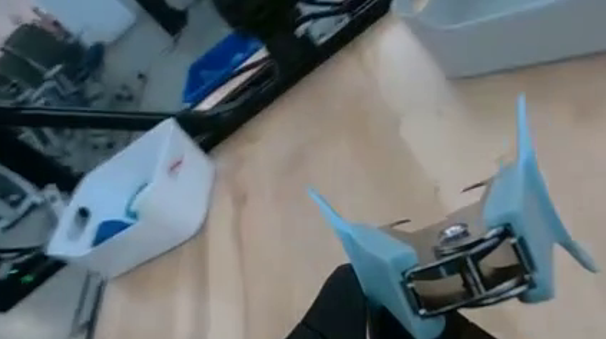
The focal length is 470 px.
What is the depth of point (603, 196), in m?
0.269
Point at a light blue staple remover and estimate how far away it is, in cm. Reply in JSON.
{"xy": [470, 262], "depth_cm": 7.6}
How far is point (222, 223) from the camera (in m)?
0.508
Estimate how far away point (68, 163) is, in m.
0.641
